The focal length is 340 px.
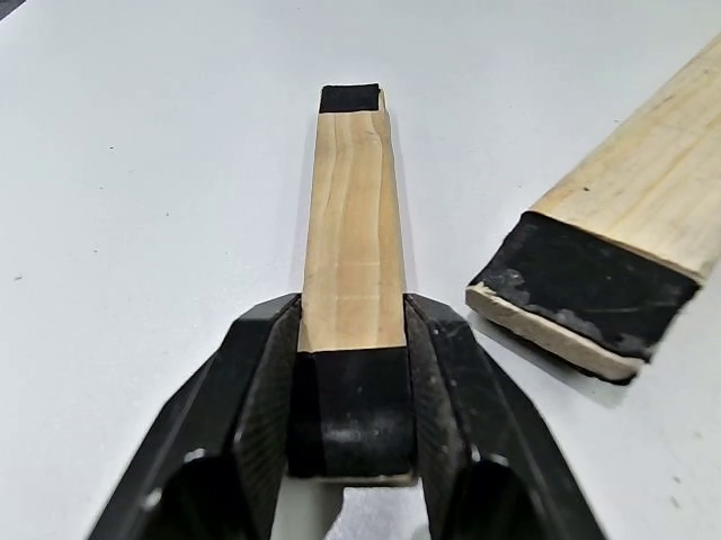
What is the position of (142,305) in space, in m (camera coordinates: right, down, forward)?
(-0.076, 0.006, 0.119)

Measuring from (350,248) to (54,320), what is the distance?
106mm

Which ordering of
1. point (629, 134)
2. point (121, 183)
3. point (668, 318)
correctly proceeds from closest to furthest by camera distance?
point (668, 318), point (629, 134), point (121, 183)

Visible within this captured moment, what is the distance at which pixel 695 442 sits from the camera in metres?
0.085

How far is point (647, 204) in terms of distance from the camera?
0.097m

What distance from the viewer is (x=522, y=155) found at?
0.140m

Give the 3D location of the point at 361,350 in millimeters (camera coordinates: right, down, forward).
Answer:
(0, 17, 93)

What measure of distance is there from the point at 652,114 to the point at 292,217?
5.34 inches

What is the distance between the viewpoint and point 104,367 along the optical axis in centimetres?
10.9

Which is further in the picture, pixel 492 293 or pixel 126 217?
pixel 126 217

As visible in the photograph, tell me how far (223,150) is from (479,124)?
11.6 centimetres

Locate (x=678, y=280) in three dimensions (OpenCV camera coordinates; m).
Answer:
(0.078, -0.002, 0.083)

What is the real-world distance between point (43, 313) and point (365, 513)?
0.127m

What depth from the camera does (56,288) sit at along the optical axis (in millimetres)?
124

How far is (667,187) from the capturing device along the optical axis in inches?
3.93

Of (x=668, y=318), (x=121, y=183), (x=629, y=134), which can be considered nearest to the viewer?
(x=668, y=318)

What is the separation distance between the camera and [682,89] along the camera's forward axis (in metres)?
0.125

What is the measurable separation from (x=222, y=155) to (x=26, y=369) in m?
0.108

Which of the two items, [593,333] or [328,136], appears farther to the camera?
[328,136]

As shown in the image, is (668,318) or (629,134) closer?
(668,318)

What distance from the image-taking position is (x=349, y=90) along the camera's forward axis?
15.0 centimetres

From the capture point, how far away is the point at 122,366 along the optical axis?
109 millimetres

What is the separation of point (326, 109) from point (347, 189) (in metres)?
0.046
